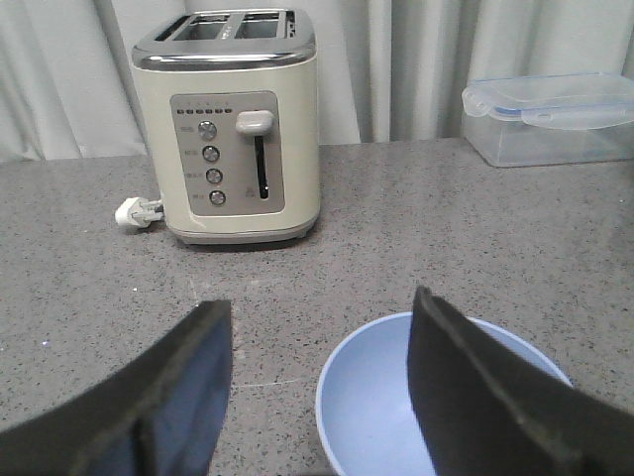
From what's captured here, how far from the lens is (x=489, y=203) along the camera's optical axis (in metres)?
0.524

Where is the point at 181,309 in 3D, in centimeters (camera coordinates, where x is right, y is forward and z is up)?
(-11.0, 39.4, -7.6)

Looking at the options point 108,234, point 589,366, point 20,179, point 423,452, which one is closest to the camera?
point 423,452

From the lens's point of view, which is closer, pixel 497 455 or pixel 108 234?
pixel 497 455

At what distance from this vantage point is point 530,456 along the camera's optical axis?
0.066 metres

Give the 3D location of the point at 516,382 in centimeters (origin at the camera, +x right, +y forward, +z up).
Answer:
(3.1, 7.7, -2.6)

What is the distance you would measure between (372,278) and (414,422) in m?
0.143

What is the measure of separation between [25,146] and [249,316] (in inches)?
18.56

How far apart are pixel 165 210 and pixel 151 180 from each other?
16.8 centimetres

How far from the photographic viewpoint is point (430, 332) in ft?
0.337

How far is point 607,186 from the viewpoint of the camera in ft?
1.797

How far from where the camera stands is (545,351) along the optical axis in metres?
0.346

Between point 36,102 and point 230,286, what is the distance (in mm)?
413

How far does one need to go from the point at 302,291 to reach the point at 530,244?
22.0 centimetres

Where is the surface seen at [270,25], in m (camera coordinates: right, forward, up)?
(-0.047, 0.495, 0.193)

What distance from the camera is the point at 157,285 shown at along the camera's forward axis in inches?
16.62

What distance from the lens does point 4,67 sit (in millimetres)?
614

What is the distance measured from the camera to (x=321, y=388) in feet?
0.843

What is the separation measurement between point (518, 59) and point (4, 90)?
68.1 centimetres

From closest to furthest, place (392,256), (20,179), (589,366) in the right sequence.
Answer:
(589,366)
(392,256)
(20,179)

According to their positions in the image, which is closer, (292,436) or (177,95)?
(292,436)

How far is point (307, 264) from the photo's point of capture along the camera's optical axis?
441mm
